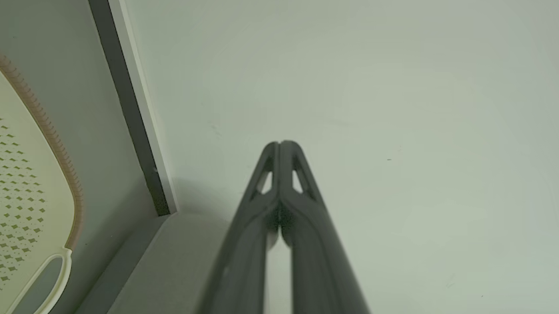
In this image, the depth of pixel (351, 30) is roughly 13.5 inches.
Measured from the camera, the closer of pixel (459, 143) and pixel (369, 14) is pixel (369, 14).
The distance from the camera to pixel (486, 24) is 12.5 inches.
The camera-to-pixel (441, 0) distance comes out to 12.3 inches.
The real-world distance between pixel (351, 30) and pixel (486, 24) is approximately 5.3 inches.
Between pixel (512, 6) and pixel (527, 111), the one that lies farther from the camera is pixel (527, 111).
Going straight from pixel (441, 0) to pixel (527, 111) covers 6.5 inches.
